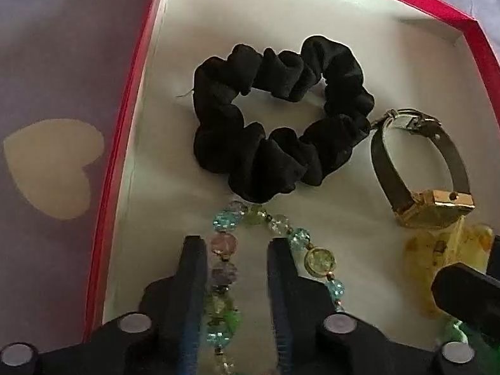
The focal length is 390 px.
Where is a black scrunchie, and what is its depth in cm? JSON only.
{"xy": [262, 166], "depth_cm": 13.5}
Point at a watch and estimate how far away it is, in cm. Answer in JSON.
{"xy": [417, 209], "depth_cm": 14.9}
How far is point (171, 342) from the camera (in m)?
0.073
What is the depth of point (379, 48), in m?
0.210
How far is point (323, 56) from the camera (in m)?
0.164
